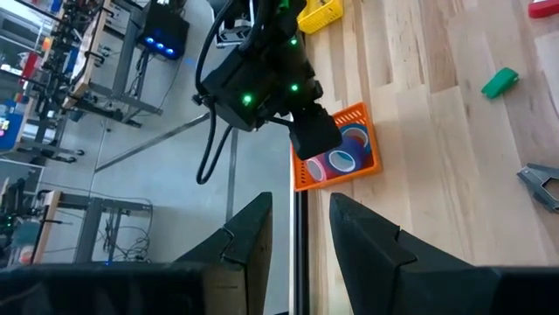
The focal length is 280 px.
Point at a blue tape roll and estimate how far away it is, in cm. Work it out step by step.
Location: (346, 157)
Endpoints: (332, 171), (361, 143)
Apparent span = √((361 − 332)² + (171 − 143)²) = 40 px
Actual span ≈ 6.4 cm
Distance = focal length × actual span ÷ apparent span = 280 × 6.4 ÷ 40 = 44.8 cm
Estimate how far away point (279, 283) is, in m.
1.59
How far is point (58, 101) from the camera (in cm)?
312.6
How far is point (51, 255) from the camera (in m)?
2.50
